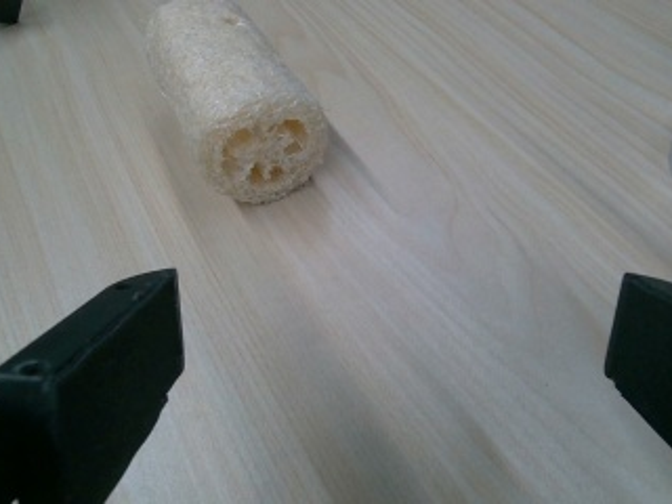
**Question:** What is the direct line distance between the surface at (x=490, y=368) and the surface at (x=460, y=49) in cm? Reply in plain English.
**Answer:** In the real scene, the surface at (x=490, y=368) and the surface at (x=460, y=49) are separated by 16.4 cm, point to point.

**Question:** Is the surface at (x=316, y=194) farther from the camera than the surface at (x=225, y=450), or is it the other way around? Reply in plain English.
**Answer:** In terms of distance to the camera, between the surface at (x=316, y=194) and the surface at (x=225, y=450) the larger belongs to the surface at (x=316, y=194).

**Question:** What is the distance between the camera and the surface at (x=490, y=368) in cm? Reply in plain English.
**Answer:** The surface at (x=490, y=368) has a depth from the camera of 14.5 cm.

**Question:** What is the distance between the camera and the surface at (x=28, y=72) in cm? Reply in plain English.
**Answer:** The surface at (x=28, y=72) has a depth from the camera of 24.4 cm.

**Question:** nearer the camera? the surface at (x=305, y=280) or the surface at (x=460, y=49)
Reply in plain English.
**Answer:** In the comparison between the surface at (x=305, y=280) and the surface at (x=460, y=49), the closer to the camera is the surface at (x=305, y=280).

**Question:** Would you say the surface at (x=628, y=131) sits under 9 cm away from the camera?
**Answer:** No

